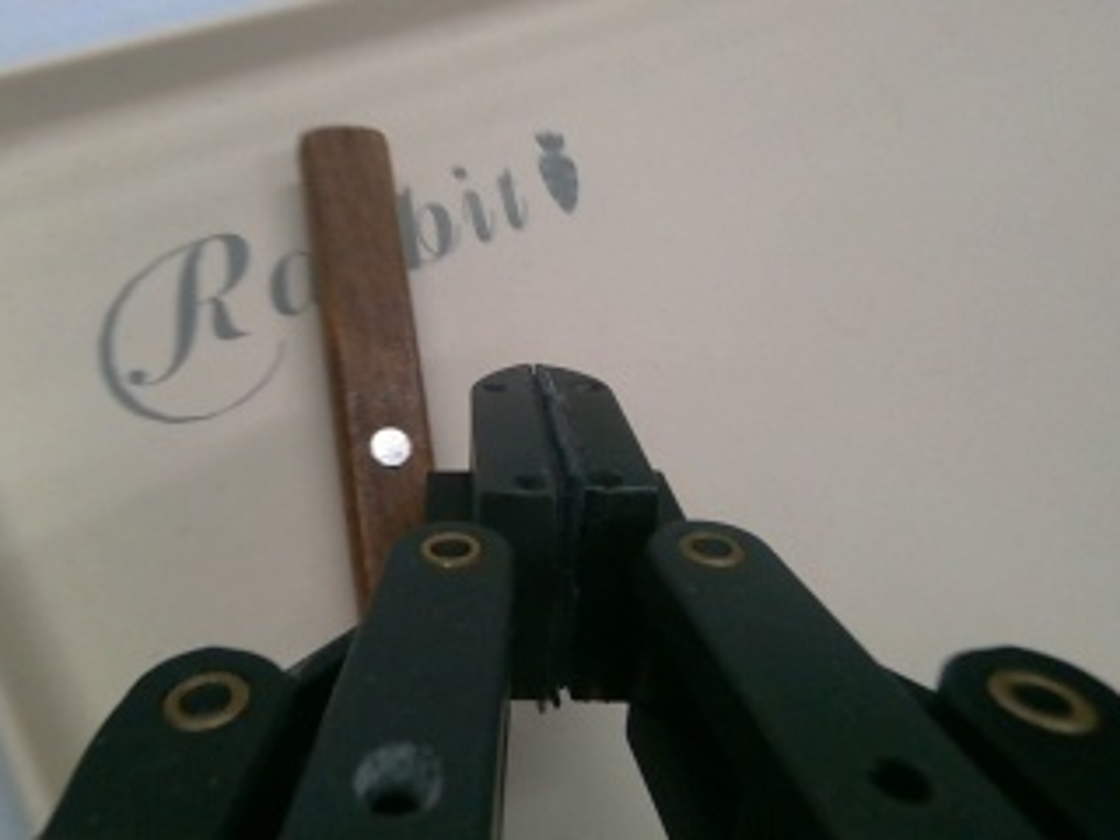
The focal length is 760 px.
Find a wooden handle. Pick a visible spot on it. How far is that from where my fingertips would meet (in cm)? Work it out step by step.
Where the fingertips would meet: at (522, 433), depth ≈ 11.2 cm
Wooden handle: at (386, 453), depth ≈ 10.4 cm
Forward = object depth − fingertip depth = 10.4 − 11.2 = -0.8 cm
Right of the fingertips ≈ -1.9 cm
Down from the fingertips ≈ 0.3 cm
Straight-line distance = √(forward² + right² + down²) = √((-0.8)² + (-1.9)² + 0.3²) = 2.1 cm
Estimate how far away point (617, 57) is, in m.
0.17
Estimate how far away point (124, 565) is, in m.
0.11
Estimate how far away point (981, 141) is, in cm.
19.3
